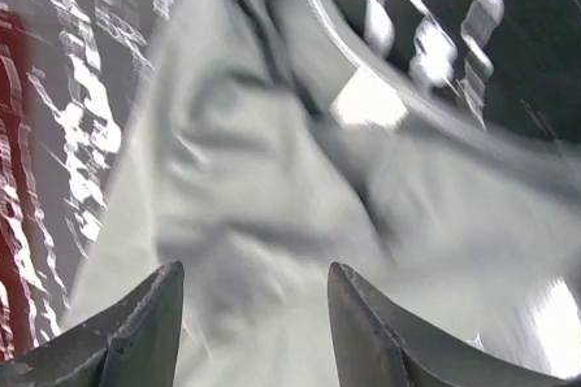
TCP lateral offset to the grey cloth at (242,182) - left 0.8 cm
